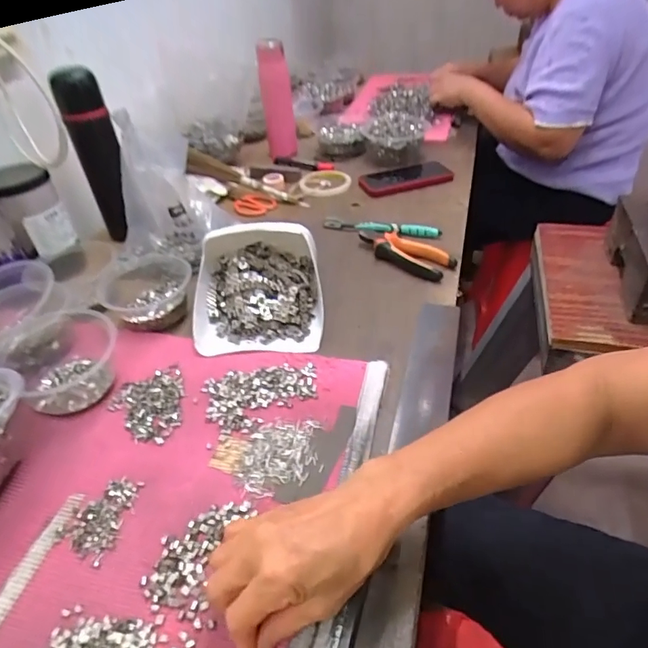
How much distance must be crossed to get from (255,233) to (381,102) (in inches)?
32.41

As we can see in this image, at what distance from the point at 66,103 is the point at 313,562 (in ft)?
2.192

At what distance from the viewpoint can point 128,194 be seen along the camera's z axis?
2.173 ft

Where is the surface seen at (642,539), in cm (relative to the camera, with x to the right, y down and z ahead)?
(68.7, 46.6, 101.7)

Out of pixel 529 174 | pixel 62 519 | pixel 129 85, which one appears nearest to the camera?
pixel 62 519

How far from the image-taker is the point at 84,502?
0.402 metres

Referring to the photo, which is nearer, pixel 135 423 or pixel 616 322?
pixel 135 423

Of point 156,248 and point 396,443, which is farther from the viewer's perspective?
point 156,248

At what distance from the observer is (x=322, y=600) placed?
0.282 m

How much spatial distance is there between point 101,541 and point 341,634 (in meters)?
0.204

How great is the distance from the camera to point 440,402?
0.467 m

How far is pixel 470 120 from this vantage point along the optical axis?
117.4 centimetres

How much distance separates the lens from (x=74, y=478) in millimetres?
426

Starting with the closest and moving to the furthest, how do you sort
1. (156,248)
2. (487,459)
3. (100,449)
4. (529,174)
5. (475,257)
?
(487,459) < (100,449) < (156,248) < (529,174) < (475,257)

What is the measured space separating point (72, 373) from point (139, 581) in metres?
0.253

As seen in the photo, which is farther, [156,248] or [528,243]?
[528,243]

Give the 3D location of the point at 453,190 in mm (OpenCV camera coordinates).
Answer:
(238, -246, 864)

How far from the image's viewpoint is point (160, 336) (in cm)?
56.3

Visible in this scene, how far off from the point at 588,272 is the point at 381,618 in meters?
0.563

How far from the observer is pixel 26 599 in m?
0.346

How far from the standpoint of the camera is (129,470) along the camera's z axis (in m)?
0.426

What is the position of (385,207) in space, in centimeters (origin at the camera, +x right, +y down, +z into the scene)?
(10.7, -20.5, 82.4)

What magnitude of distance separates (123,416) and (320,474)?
0.210 metres
